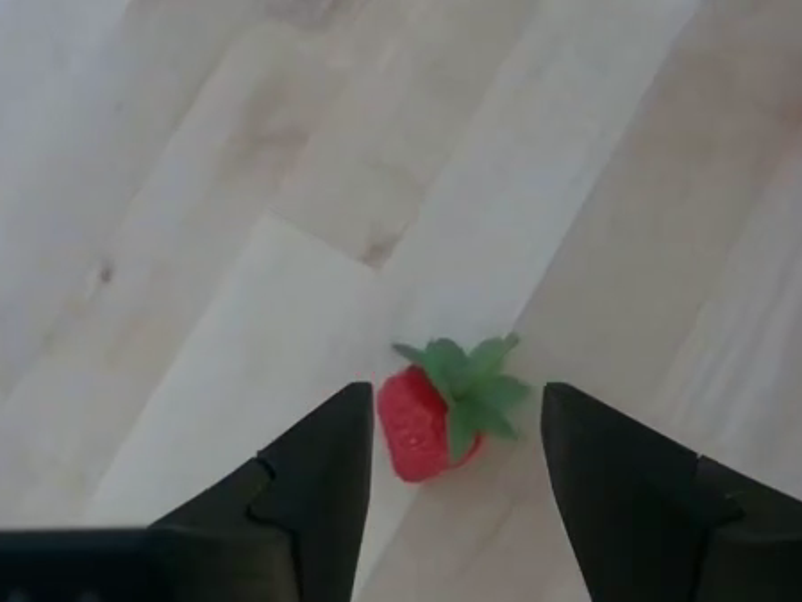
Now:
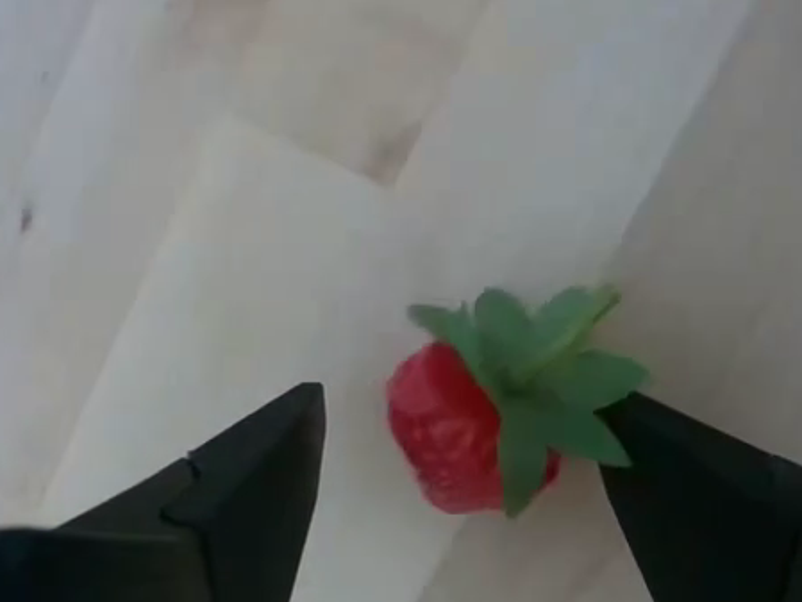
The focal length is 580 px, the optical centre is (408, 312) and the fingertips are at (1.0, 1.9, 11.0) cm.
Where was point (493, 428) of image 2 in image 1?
[442, 415]
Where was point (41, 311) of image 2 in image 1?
[110, 344]
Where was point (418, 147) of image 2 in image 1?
[399, 247]
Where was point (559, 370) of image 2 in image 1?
[483, 386]
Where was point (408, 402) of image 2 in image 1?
[391, 401]
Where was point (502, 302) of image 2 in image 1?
[449, 344]
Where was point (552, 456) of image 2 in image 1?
[478, 434]
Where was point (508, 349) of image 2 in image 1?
[452, 370]
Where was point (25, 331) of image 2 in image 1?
[95, 358]
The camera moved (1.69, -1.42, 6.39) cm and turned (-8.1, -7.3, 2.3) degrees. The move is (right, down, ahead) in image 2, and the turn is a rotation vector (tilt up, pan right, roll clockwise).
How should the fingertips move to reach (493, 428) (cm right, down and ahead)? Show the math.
Match in image 1: (442, 415)
Lens distortion: small
Without the rotation = (442, 415) rotated by (8.1, 7.3, -2.3) degrees = (519, 330)
Shift in y = 330 - 428 = -98 px
Pixels from centre = 330 - 312 = 18 px
Depth = (focal length * move down - pixels from centre * move ahead) / shift = (580 * (-1.42) - 18 * 6.39) / (-98) = (-823.6 - 115.02) / (-98) = -938.62 / (-98) = 9.6 cm
Right of the camera = (x - centre x) * depth / focal length = (493 - 408) * 9.6 / 580 = 1.4 cm
Down from the camera = (y - centre y) * depth / focal length = (428 - 312) * 9.6 / 580 = 1.9 cm
From the fingertips = (right, down, depth) - fingertips = (1.4, 1.9, 9.6) - (1.0, 1.9, 11.0) = (0.4, 0.0, -1.4) cm
Would closing now pinch that exact spot? yes
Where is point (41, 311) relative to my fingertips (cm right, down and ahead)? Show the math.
Match in image 1: (110, 344)
Lens distortion: small
Without the rotation = (110, 344) rotated by (8.1, 7.3, -2.3) degrees = (198, 272)
Shift in x = 198 - 41 = 157 px
Pixels from centre = 198 - 408 = -210 px
Depth = (focal length * move right - pixels from centre * move ahead) / shift = (580 * 1.69 - (-210) * 6.39) / 157 = (980.2 - (-1341.9)) / 157 = 2322.1 / 157 = 14.8 cm
Right of the camera = (x - centre x) * depth / focal length = (41 - 408) * 14.8 / 580 = -9.4 cm
Down from the camera = (y - centre y) * depth / focal length = (311 - 312) * 14.8 / 580 = 0.0 cm
From the fingertips = (right, down, depth) - fingertips = (-9.4, 0.0, 14.8) - (1.0, 1.9, 11.0) = (-10.4, -1.9, 3.8) cm
Would closing now pinch that exact spot? no
